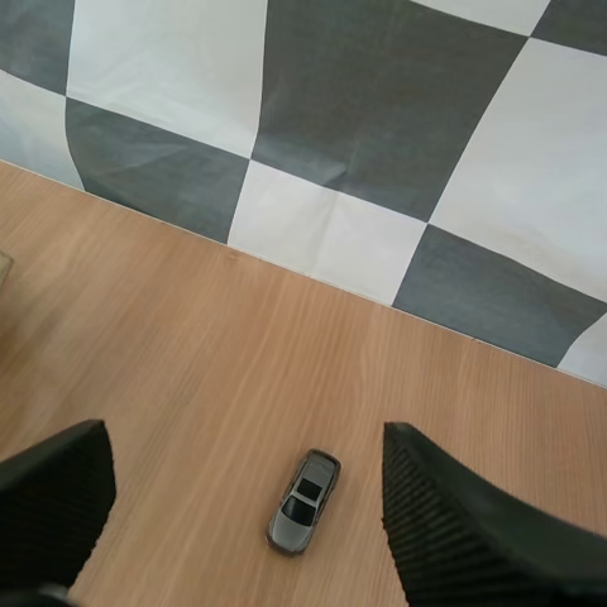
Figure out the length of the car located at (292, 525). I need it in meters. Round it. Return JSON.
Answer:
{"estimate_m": 0.06}
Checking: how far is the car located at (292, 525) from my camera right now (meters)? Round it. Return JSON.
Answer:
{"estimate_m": 0.29}
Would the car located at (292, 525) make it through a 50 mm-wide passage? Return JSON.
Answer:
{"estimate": true}
